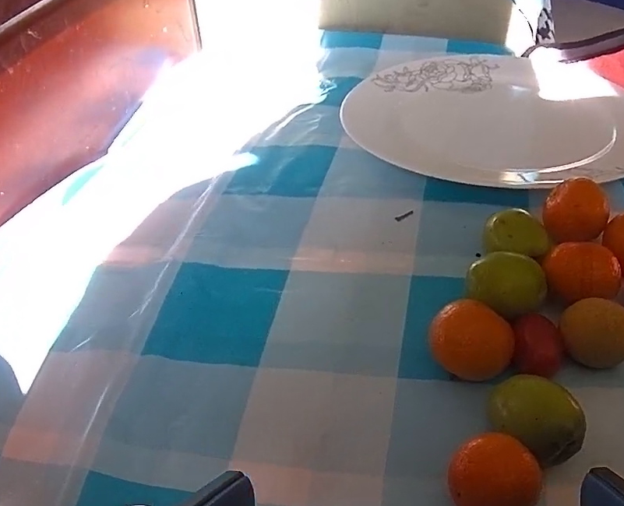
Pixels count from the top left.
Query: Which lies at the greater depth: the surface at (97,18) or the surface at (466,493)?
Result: Comparing the surface at (466,493) and the surface at (97,18), the more distant object is the surface at (97,18).
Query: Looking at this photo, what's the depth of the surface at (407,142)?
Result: From the look of it, the surface at (407,142) is 340 mm from the camera.
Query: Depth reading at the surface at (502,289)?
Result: Looking through the camera, the surface at (502,289) is about 216 mm away.
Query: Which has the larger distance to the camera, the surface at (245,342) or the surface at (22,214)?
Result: Between the surface at (245,342) and the surface at (22,214), the object deeper in the scene is the surface at (22,214).
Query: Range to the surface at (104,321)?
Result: Measured from the camera, the surface at (104,321) is 265 mm away.
